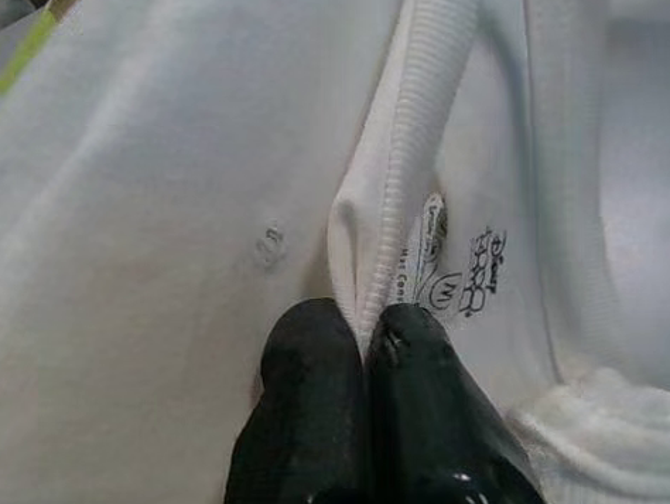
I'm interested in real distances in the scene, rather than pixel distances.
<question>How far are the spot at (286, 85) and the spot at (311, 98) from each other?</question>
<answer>0.5cm</answer>
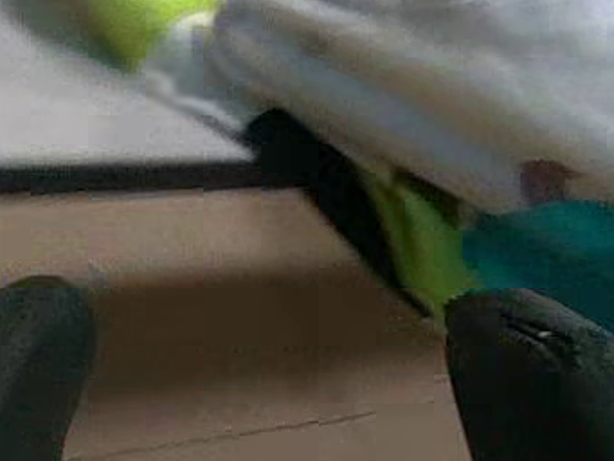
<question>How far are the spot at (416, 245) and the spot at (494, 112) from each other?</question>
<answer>4.7cm</answer>
